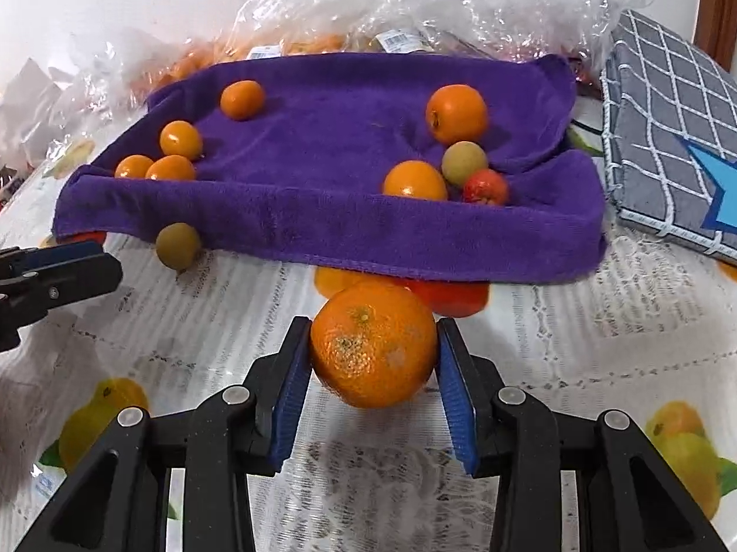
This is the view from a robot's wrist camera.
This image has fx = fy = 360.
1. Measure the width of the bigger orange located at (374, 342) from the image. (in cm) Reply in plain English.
Around 3.8 cm across.
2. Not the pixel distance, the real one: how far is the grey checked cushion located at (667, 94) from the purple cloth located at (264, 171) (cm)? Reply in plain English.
It's about 35.3 cm.
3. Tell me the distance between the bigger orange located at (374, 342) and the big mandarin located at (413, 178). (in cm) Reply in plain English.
About 9.6 cm apart.
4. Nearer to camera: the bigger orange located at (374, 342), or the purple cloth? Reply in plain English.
The bigger orange, it seems.
